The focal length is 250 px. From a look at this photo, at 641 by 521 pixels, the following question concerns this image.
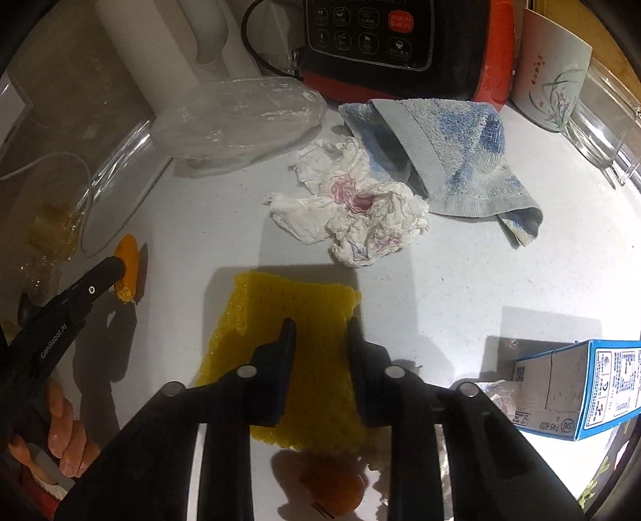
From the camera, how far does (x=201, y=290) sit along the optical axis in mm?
161

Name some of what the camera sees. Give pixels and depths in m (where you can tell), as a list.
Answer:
- blue towel (453,160): 0.125 m
- mug (553,72)
- clear plastic bag (236,116)
- yellow foam net (305,321)
- blue-white carton (581,389)

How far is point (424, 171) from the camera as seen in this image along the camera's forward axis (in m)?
0.134

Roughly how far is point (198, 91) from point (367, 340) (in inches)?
9.78

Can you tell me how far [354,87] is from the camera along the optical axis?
17.0 cm

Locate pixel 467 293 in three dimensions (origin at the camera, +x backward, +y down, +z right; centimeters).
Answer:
(-12.5, 1.7, 8.6)

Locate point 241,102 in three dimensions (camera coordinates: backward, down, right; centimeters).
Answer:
(-16.6, -13.4, -6.5)

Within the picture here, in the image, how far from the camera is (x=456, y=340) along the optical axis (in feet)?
0.382

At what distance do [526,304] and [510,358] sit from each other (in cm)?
3.5

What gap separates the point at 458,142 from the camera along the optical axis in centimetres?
11.8

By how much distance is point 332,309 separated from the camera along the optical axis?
12.8 centimetres

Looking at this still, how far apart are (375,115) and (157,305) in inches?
8.59

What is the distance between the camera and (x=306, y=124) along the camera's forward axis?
0.177m

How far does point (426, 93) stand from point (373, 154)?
0.065m

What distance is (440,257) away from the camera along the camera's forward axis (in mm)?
137

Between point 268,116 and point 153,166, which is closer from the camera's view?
point 268,116

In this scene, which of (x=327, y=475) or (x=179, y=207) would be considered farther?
(x=179, y=207)

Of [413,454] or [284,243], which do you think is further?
[284,243]
